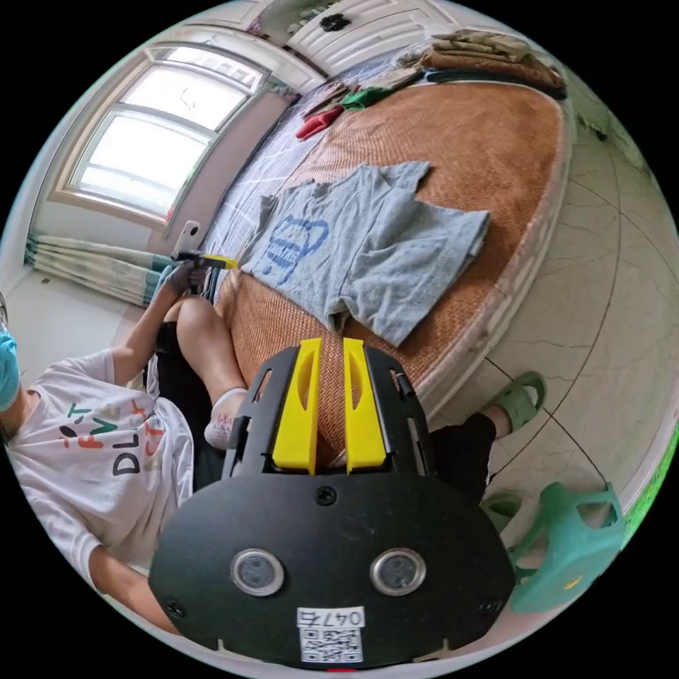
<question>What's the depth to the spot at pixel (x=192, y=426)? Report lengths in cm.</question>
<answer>38.1</answer>
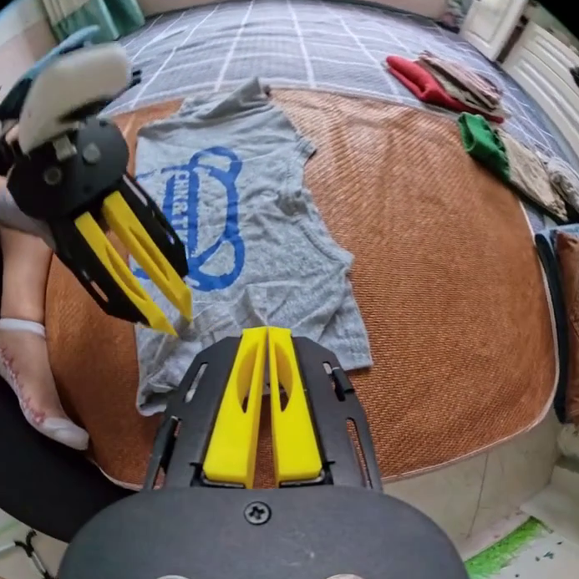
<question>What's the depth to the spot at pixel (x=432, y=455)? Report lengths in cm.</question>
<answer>25.4</answer>
